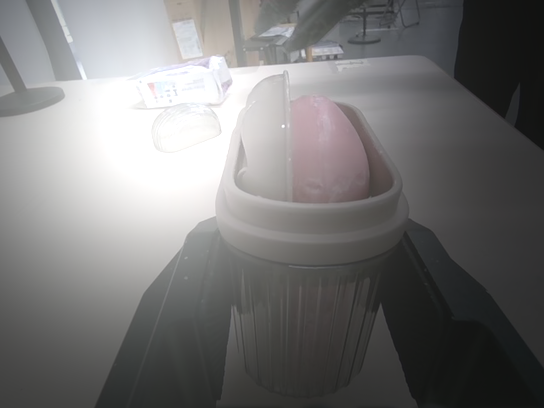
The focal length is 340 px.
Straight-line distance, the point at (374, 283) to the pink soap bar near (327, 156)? 3.0 cm
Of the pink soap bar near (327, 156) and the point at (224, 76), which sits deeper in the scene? the point at (224, 76)
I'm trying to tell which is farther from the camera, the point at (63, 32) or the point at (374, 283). the point at (63, 32)
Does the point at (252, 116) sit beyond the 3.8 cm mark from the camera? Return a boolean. true
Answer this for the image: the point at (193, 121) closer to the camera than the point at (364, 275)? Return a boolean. false
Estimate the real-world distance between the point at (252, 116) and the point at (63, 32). 102.0 cm
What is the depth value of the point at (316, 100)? 7.9 cm
